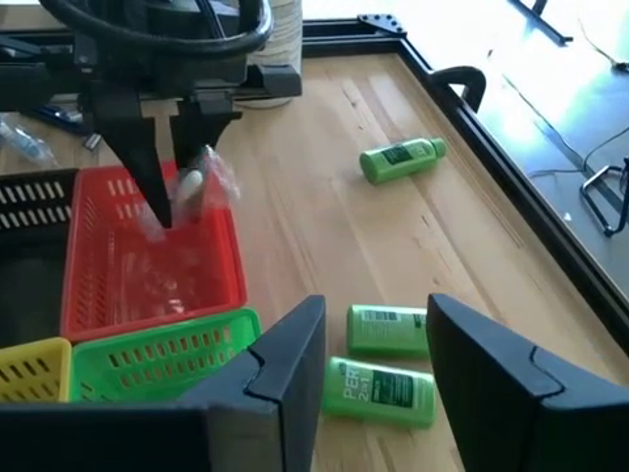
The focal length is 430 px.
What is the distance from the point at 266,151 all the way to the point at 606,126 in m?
2.255

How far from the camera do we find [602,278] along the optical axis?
0.373 meters

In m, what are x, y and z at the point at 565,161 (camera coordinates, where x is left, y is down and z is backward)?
(-1.139, -0.336, -1.841)

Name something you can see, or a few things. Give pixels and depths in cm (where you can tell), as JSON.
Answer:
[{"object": "red basket", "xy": [151, 256], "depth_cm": 37.1}, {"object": "clear wrapper", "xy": [206, 182]}]

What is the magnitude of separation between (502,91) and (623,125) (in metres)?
0.632

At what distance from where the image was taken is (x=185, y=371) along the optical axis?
301mm

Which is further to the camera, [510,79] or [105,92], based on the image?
[510,79]

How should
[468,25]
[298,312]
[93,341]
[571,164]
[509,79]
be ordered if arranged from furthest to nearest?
[468,25]
[509,79]
[571,164]
[93,341]
[298,312]

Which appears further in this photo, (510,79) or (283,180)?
(510,79)

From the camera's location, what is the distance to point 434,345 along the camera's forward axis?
0.096 metres

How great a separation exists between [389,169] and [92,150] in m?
0.303

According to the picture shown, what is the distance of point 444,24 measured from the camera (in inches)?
102.63

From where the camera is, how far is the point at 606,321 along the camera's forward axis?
356mm

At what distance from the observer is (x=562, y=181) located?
175.5cm

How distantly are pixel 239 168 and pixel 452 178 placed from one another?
23.3cm

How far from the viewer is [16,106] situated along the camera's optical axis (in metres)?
0.211

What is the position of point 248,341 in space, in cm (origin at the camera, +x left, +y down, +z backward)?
(4.4, 7.1, -28.8)

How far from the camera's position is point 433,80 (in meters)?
0.552
